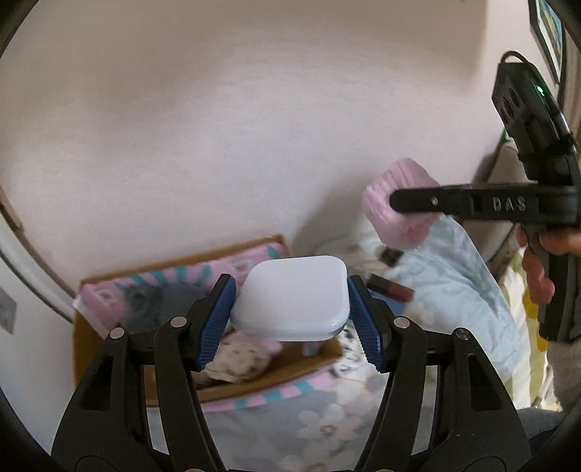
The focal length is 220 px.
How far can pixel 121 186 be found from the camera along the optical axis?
0.593 ft

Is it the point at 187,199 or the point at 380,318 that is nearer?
the point at 380,318

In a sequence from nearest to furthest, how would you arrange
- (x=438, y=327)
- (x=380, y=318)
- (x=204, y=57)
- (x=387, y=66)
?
1. (x=380, y=318)
2. (x=204, y=57)
3. (x=387, y=66)
4. (x=438, y=327)

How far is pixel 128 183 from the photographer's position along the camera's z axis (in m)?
0.183

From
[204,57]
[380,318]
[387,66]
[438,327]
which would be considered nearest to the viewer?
[380,318]

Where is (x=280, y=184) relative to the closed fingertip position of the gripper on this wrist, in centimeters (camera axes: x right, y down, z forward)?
(-1.2, -10.1, 14.3)

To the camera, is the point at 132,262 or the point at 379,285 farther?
the point at 379,285

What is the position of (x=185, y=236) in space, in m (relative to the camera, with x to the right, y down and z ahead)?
(-0.130, -0.002, 0.258)

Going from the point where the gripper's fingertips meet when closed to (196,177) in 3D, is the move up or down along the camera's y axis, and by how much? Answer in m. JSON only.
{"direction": "up", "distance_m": 0.099}

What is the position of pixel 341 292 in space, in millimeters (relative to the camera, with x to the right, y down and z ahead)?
(26, 27, 106)

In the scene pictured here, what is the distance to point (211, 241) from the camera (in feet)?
0.913

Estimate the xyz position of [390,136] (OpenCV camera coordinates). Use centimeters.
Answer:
(14.8, -15.0, 28.2)

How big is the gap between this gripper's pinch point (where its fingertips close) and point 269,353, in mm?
157

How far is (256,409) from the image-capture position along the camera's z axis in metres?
0.223

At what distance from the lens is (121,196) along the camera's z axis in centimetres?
18.8

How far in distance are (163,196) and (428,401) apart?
0.437m

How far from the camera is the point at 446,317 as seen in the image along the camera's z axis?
299mm

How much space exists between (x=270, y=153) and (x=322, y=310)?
19.5 centimetres

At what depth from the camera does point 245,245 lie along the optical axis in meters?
0.292

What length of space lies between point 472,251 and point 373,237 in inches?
8.84

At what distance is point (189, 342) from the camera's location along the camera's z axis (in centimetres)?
7.3

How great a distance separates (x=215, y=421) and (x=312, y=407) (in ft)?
0.424

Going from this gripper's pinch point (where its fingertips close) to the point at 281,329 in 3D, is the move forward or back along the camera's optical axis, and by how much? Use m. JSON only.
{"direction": "back", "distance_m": 0.034}

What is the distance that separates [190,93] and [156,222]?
0.149m

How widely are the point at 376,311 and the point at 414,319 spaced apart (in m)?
0.295

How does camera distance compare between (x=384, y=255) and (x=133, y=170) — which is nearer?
(x=133, y=170)

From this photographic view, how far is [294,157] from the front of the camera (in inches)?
10.15
